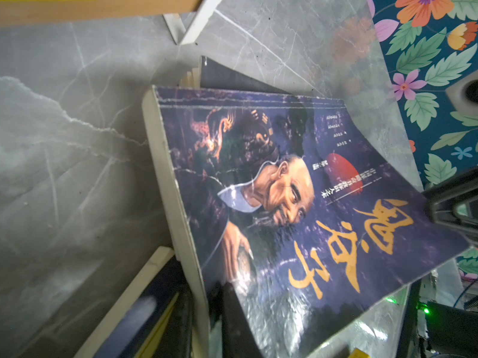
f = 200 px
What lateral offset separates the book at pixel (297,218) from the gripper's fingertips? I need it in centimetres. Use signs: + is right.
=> 5.4
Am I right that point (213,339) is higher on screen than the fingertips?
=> no
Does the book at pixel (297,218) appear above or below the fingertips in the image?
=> above
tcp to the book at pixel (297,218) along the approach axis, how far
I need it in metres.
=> 0.039
